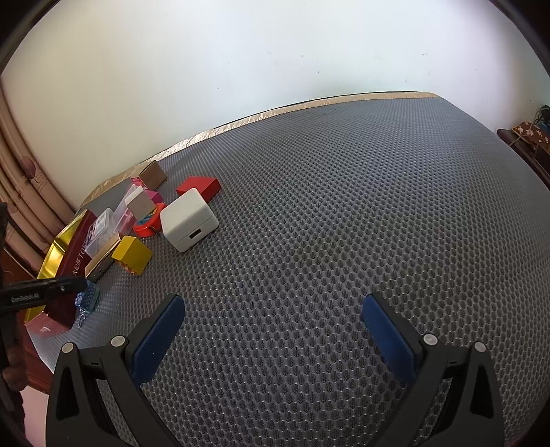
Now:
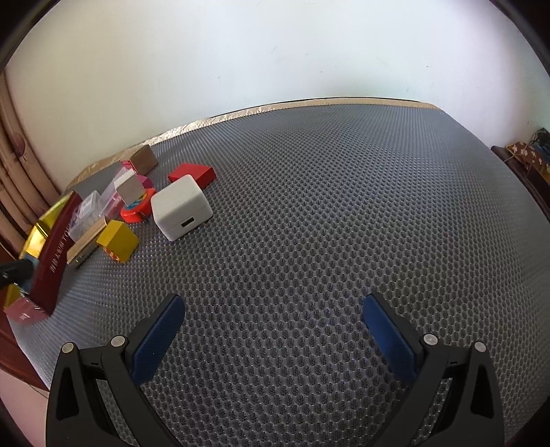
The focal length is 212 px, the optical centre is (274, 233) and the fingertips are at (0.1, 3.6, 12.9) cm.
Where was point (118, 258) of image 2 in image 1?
[133, 271]
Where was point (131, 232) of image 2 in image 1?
[144, 246]
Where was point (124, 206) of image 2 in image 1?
[136, 221]
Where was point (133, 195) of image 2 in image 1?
[144, 211]
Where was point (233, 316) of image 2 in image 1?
[238, 319]
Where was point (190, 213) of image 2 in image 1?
[197, 225]
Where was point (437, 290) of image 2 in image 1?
[439, 285]
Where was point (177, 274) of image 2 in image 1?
[188, 283]
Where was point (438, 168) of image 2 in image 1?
[439, 158]
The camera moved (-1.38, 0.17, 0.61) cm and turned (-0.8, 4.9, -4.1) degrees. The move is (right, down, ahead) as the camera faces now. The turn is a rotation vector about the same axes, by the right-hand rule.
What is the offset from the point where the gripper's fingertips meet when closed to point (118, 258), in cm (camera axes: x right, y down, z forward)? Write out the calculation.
Match in image 1: (133, 271)
Lens distortion: too large to triangulate
Depth by eye: about 16.9 cm
Right of the camera: about -15.6 cm
Down from the camera: about 2.5 cm
Offset = (right, down, depth) - fingertips = (-15.6, 2.5, 16.9) - (0.1, 3.6, 12.9) = (-15.7, -1.1, 4.0) cm
Between the fingers? no
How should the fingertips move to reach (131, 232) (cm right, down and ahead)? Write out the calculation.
Match in image 1: (144, 246)
Lens distortion: too large to triangulate
Depth by eye: about 17.8 cm
Right of the camera: about -14.3 cm
Down from the camera: about -0.1 cm
Offset = (right, down, depth) - fingertips = (-14.3, -0.1, 17.8) - (0.1, 3.6, 12.9) = (-14.4, -3.7, 4.9) cm
Between the fingers? no
